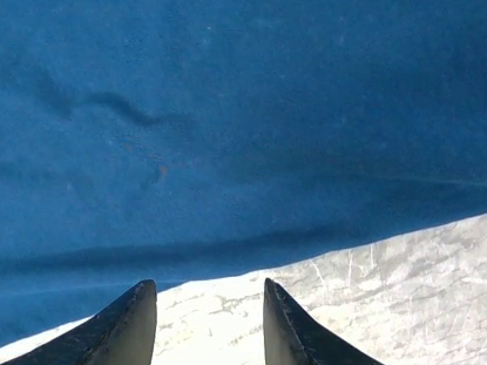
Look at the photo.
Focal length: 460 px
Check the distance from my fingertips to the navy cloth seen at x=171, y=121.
7.6 centimeters
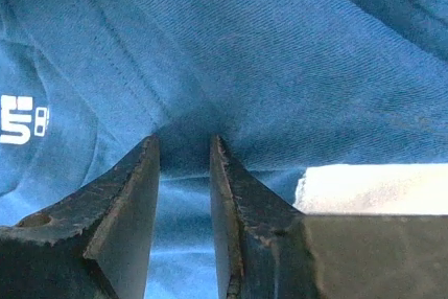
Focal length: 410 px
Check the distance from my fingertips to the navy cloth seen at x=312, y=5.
6.8 centimeters
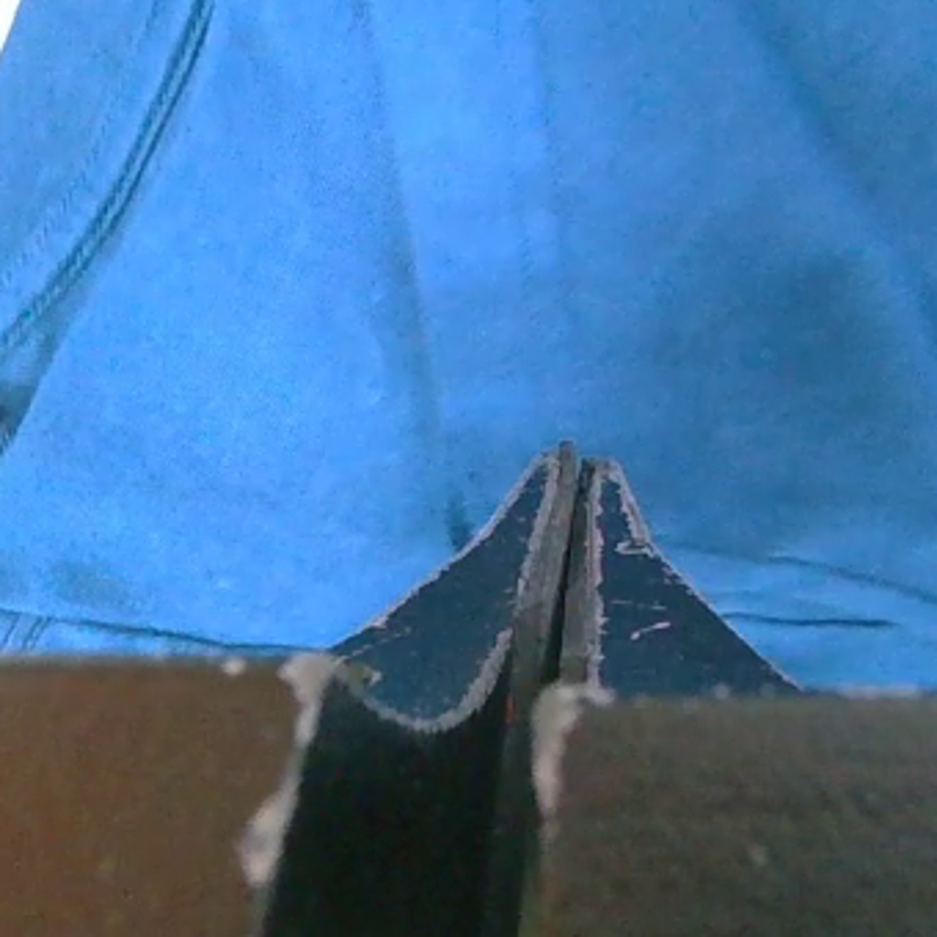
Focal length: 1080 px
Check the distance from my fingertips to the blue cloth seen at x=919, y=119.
8.4 centimeters
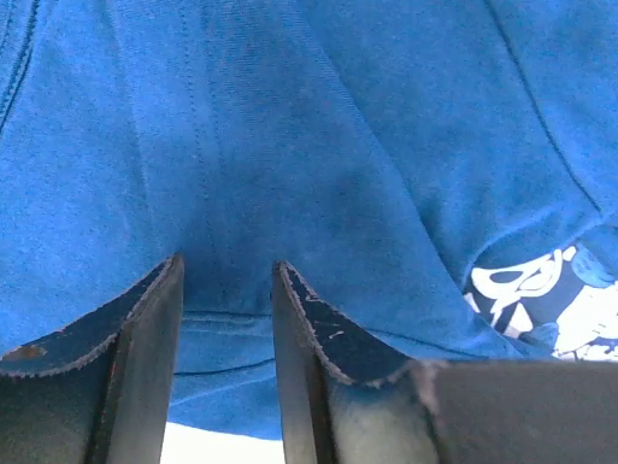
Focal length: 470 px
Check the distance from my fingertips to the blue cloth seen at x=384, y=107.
7.3 centimeters
